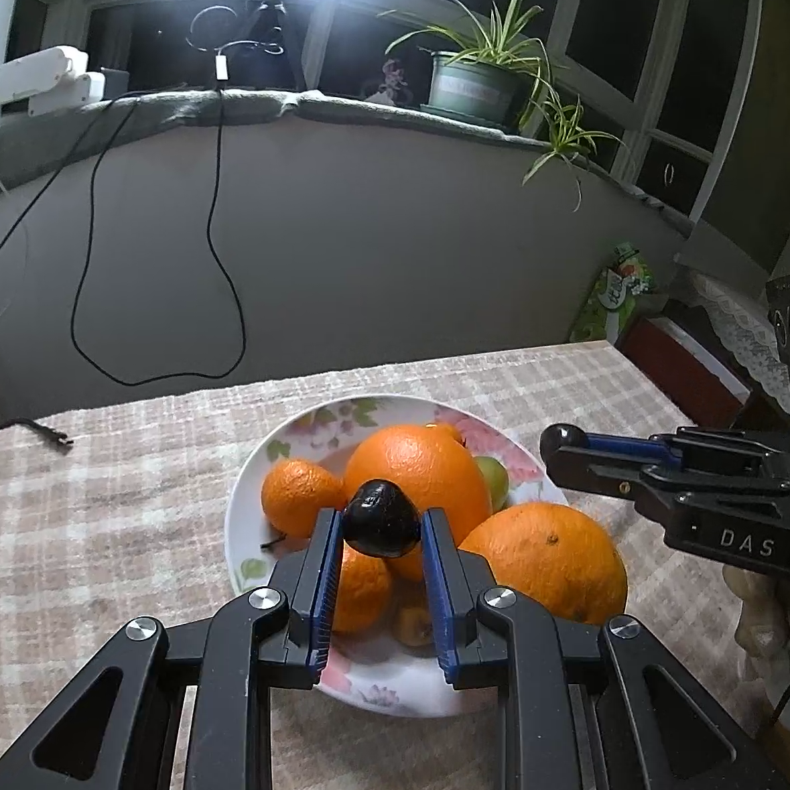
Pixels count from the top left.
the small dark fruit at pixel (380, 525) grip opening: 2.4 cm
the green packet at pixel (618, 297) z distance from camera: 77.6 cm
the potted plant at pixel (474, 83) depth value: 45.6 cm
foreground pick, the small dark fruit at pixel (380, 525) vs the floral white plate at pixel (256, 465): the small dark fruit
